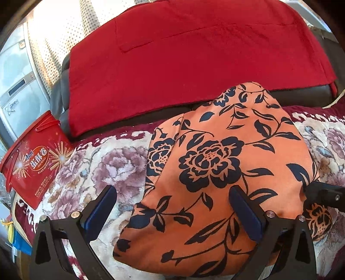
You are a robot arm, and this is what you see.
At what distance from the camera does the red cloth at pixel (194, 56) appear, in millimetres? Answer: Approximately 322 millimetres.
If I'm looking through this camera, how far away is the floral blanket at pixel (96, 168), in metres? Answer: 0.263 metres.
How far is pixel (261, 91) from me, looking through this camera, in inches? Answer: About 7.3 inches.
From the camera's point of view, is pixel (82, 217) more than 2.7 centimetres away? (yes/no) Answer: Yes.
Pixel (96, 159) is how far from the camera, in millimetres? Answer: That's 293 millimetres.
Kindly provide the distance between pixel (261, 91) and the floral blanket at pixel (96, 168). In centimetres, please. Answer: Approximately 37.4 centimetres.
